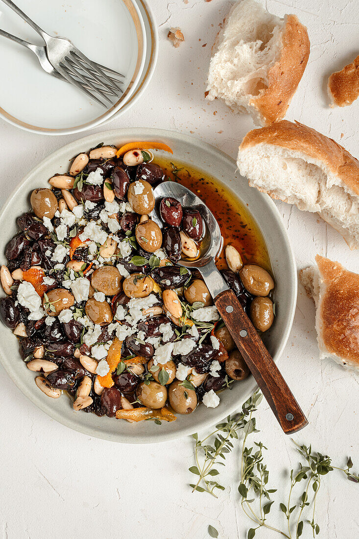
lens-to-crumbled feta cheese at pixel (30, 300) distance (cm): 35.0
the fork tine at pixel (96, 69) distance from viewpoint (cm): 33.0
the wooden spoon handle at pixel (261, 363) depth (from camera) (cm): 33.6
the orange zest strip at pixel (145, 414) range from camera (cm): 36.1
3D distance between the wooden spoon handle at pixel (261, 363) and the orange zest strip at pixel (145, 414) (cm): 10.0
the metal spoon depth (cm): 34.3
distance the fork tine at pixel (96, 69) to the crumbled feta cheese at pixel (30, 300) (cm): 17.5
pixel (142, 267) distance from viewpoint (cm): 35.6
